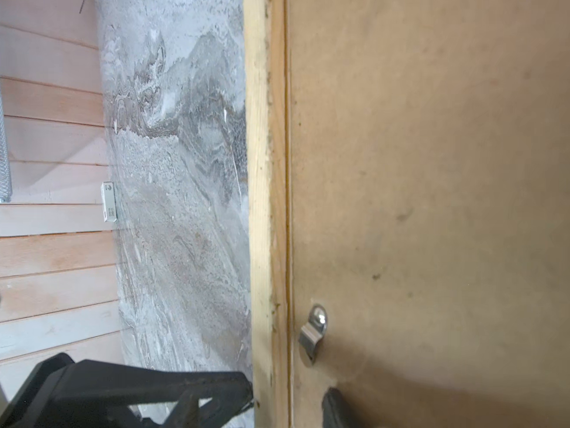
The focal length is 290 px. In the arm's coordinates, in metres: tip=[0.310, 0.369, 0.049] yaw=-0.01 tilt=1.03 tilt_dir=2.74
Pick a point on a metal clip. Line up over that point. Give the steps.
Metal clip: pixel (313, 330)
Spot straight below the gripper: (304, 384)
Offset right in the picture ≈ 0.004 m
Offset up in the picture ≈ 0.020 m
Picture right, in the arm's axes = (cos(yaw), sin(yaw)) = (cos(-0.01), sin(-0.01)) = (1.000, -0.010)
Picture up, in the arm's axes = (-sin(yaw), cos(yaw)) = (0.010, 1.000)
Move = offset right * picture right + offset up * picture up = 0.004 * (1.000, -0.010) + 0.020 * (0.010, 1.000) = (0.004, 0.020) m
New position = tip + move = (0.310, 0.369) + (0.004, 0.020) = (0.314, 0.389) m
Length of the move = sqrt(0.004^2 + 0.020^2) = 0.02040 m
Lined up already (within 0.02 m)? 0.02040 >= 0.02, so no
